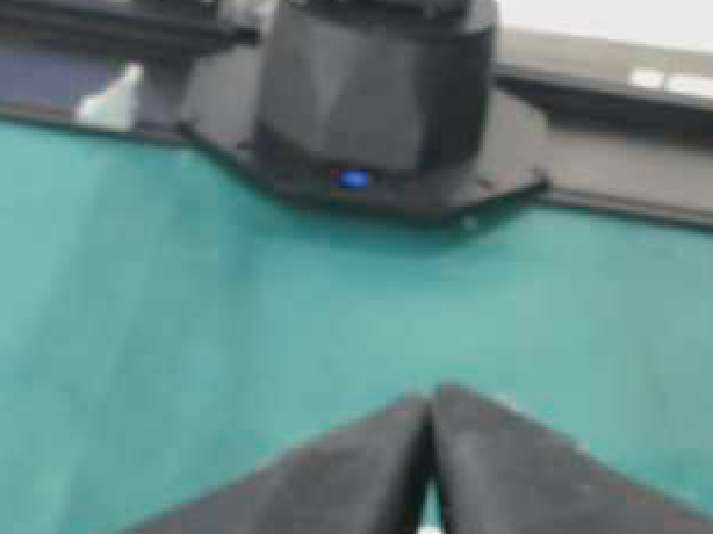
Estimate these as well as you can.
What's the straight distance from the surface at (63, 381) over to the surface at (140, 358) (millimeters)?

37

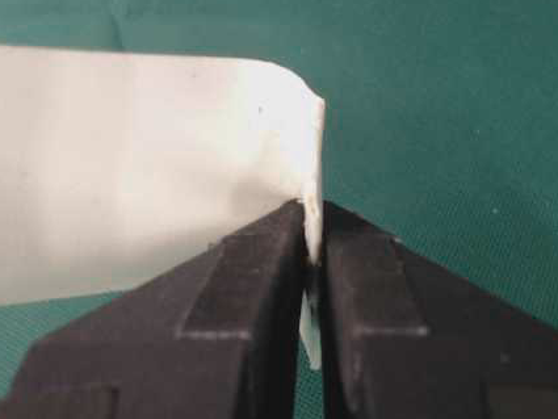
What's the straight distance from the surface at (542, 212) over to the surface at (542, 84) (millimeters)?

45

